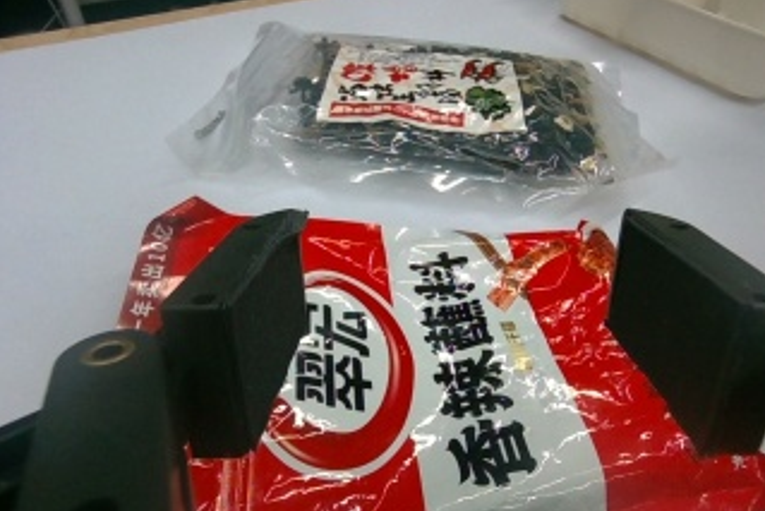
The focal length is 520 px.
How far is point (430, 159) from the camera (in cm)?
28.0
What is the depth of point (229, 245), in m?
0.09
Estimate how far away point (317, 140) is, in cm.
28.0
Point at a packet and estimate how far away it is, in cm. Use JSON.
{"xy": [428, 116], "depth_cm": 30.0}
